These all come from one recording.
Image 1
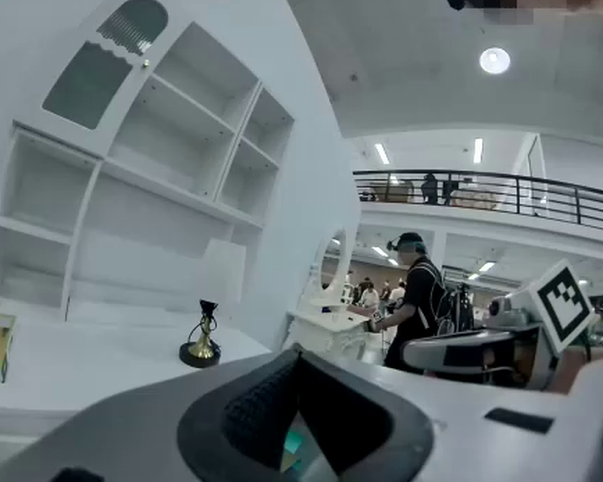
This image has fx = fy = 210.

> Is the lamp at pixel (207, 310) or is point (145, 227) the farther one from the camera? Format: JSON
{"estimate": "point (145, 227)"}
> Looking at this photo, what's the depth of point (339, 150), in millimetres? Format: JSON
{"estimate_mm": 2088}
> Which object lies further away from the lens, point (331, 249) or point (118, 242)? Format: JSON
{"estimate": "point (331, 249)"}
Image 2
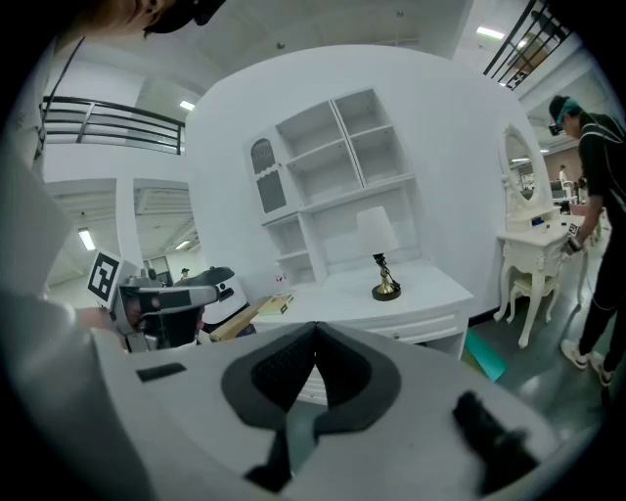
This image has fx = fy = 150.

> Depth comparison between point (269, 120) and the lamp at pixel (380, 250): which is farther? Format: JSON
{"estimate": "point (269, 120)"}
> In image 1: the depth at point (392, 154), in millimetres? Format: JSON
{"estimate_mm": 5528}
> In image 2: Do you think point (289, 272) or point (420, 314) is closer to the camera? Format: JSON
{"estimate": "point (420, 314)"}
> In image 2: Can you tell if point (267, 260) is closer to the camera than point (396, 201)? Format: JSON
{"estimate": false}
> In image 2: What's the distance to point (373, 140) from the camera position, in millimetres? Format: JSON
{"estimate_mm": 791}
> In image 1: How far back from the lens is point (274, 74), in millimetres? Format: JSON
{"estimate_mm": 1222}
